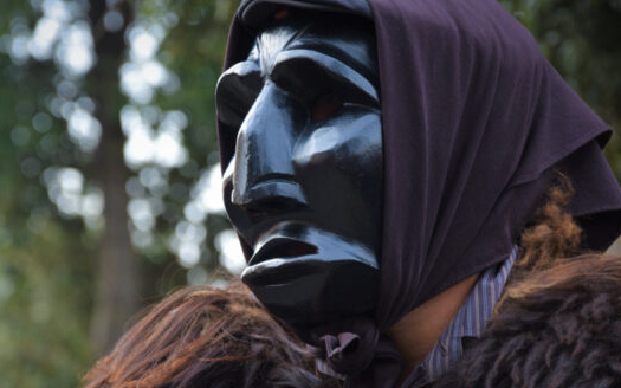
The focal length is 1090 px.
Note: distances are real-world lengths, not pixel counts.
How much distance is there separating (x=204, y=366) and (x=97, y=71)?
851 centimetres

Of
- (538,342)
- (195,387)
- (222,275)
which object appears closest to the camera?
(538,342)

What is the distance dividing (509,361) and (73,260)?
1025cm

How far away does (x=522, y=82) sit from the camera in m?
1.95

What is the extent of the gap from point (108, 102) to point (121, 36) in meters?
0.85

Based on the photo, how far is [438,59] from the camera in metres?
1.88

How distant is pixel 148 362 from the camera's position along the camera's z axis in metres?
2.09

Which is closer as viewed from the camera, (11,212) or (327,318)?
(327,318)

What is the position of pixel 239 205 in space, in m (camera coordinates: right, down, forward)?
(-0.12, 0.02, 1.82)

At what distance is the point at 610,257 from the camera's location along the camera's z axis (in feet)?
6.00

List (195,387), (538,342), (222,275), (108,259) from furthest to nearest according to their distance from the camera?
1. (108,259)
2. (222,275)
3. (195,387)
4. (538,342)

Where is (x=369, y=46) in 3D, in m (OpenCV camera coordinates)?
(0.10, -0.25, 1.86)

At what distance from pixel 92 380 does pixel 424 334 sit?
708mm

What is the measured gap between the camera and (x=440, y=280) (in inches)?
72.7

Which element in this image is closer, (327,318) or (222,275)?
(327,318)

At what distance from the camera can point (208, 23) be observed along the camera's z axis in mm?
6211

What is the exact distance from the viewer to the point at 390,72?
1809 millimetres

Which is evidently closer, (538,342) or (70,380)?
(538,342)

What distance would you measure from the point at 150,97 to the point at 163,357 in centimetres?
777

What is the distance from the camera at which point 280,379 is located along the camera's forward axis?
2042 millimetres

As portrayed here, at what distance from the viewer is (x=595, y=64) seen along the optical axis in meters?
5.86

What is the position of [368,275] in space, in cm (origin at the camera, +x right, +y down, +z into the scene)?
(9, 13, 175)

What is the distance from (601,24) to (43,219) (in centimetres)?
661
